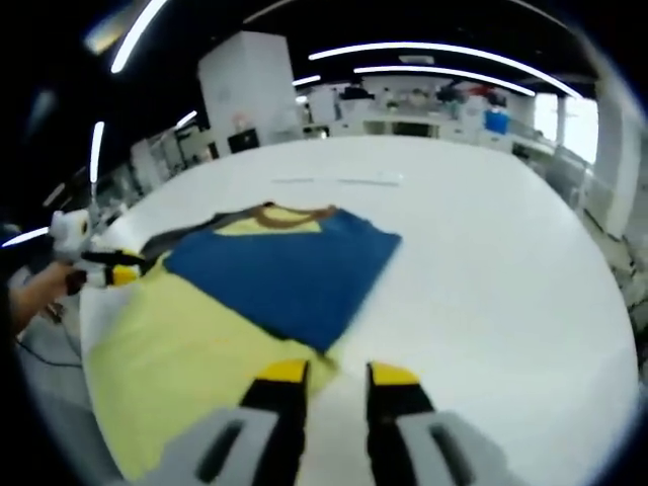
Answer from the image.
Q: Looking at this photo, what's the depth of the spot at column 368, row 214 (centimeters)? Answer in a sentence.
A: Looking through the camera, the spot at column 368, row 214 is about 27.0 cm away.
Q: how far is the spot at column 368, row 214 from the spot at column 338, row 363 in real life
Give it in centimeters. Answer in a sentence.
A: Going straight from the spot at column 338, row 363 to the spot at column 368, row 214 covers 19.4 cm.
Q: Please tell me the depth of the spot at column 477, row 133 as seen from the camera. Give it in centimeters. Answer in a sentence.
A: Seen from the camera, the spot at column 477, row 133 lies at a depth of 141.6 cm.
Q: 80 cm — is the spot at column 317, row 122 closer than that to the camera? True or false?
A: False
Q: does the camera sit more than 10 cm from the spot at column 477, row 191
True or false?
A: True
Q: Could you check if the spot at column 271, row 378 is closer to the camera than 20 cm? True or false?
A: True
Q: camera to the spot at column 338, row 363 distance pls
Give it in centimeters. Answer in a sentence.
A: The range from the camera to the spot at column 338, row 363 is 13.3 cm.
